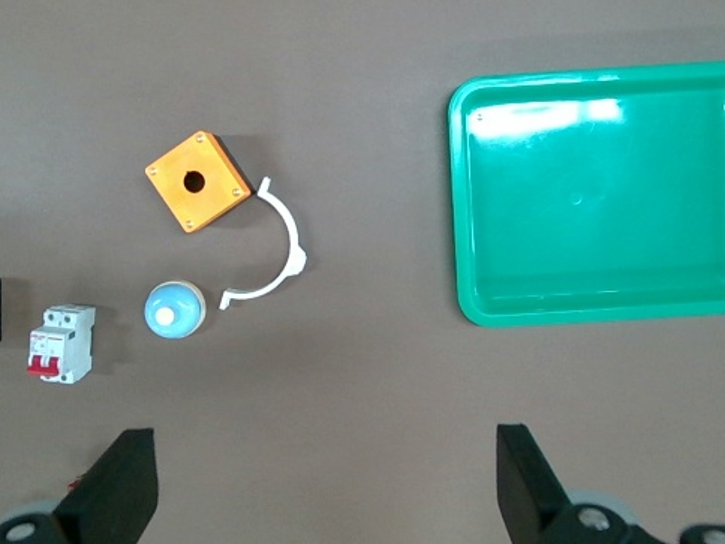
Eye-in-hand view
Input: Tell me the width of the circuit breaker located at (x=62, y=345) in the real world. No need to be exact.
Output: The circuit breaker located at (x=62, y=345): about 6 cm.
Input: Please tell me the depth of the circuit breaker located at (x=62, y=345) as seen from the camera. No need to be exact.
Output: 59 cm.
